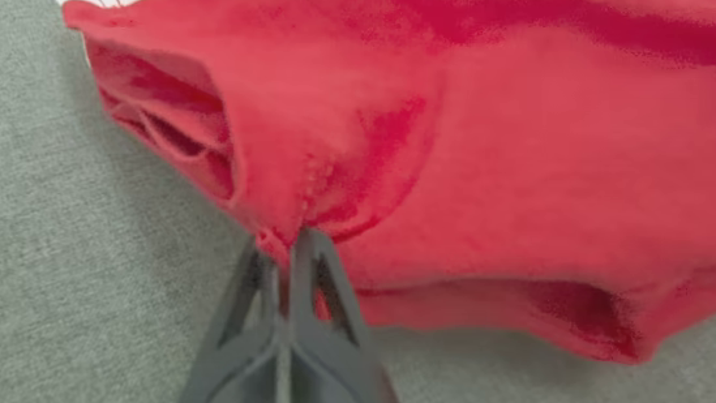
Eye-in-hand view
I'd like the distance from the camera to the spot at (x=702, y=148). Measure in centimetres. Roughly is fine.
~15cm
How far is the spot at (x=461, y=107) from me, looking through this camera? Measure in centimetres. Roughly is fine.
~15cm
How far is the spot at (x=433, y=114) from where the picture was taken? Measure in centimetres. Roughly is fine.
~15cm
What depth would a depth sensor at the camera report for the spot at (x=125, y=257)? Measure in centimetres. Roughly is fine.
~15cm
Which is nearer in depth, the spot at (x=502, y=151) or the spot at (x=283, y=21)?
the spot at (x=502, y=151)
In this picture, how far from the camera is the spot at (x=547, y=0)? Measure in centimetres. Roughly is fine.
~16cm
